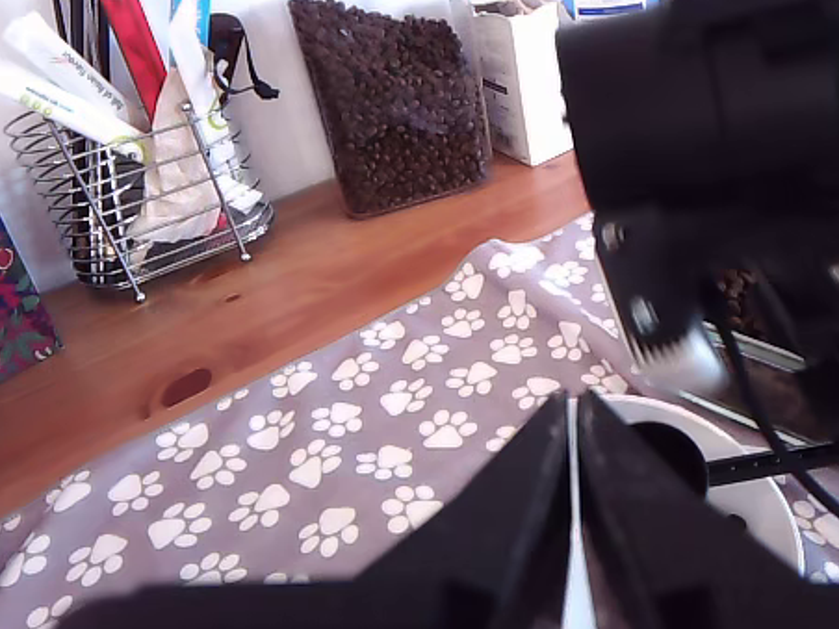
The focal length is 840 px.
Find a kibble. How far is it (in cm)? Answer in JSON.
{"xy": [396, 86], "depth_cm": 70.8}
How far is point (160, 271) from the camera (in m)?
0.685
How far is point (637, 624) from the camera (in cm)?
8.3
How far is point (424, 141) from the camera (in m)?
0.739
